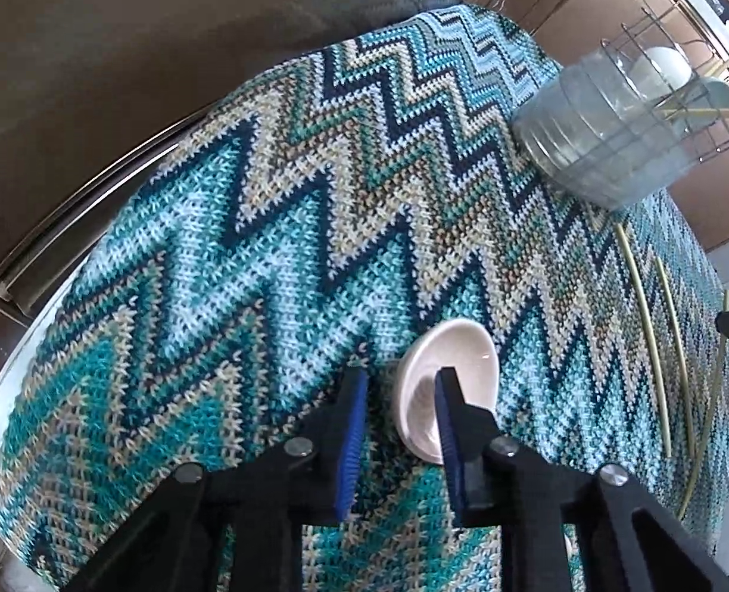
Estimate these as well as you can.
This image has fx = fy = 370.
Q1. is the spot at pixel (x=311, y=294) further away than 20 cm from cam
Reply YES or NO.
A1. NO

Q2. For the spot at pixel (x=588, y=377) and the spot at pixel (x=124, y=370), which is farther from the camera?
A2. the spot at pixel (x=588, y=377)

Q3. The spot at pixel (x=150, y=90) is how far from the camera? [centimeters]
A3. 12.7 cm

Q4. How far into the scene is the spot at pixel (x=538, y=125), counting from the camera? [centimeters]
A4. 20.0 cm

Q5. For this image, determine the depth of the spot at pixel (x=560, y=485). [centimeters]
A5. 6.2 cm

